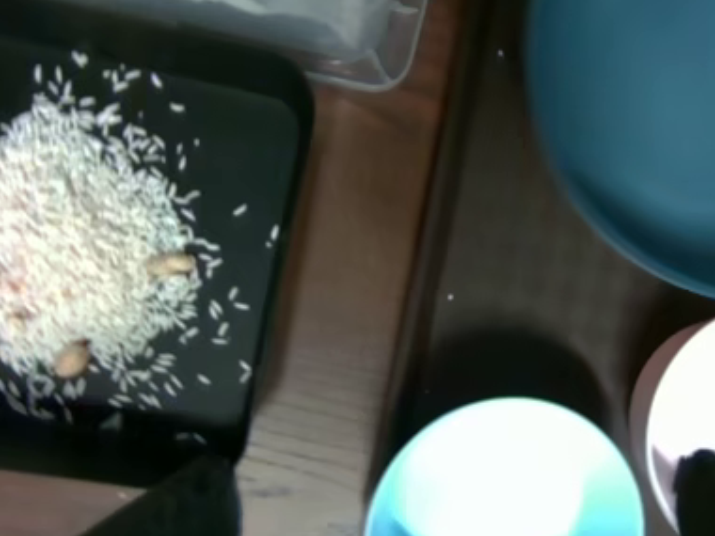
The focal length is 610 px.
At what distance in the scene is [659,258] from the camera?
25.1cm

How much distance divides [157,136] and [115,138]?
0.060 ft

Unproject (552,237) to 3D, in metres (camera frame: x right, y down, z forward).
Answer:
(0.099, -0.015, 0.299)

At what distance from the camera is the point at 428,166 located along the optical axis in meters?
0.301

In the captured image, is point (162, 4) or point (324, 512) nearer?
point (162, 4)

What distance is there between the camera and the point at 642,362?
0.297 m

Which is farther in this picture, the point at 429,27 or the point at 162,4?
the point at 429,27

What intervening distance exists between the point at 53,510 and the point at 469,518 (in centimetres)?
19.0

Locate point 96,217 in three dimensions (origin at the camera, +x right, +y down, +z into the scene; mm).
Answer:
(-117, -23, 301)

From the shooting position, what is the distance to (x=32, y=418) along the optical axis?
0.982ft

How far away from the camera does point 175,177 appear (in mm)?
301

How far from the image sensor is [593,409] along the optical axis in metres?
0.297

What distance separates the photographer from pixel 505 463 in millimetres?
286

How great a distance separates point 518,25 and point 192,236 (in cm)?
19.1

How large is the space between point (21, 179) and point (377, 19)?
0.581 feet

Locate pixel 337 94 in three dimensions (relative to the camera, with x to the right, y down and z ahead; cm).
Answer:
(-0.8, -8.4, 30.2)

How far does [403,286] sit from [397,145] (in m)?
0.069

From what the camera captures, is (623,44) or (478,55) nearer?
(623,44)

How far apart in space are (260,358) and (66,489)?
4.11 inches

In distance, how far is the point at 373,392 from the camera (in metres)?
0.298

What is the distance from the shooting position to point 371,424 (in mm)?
298
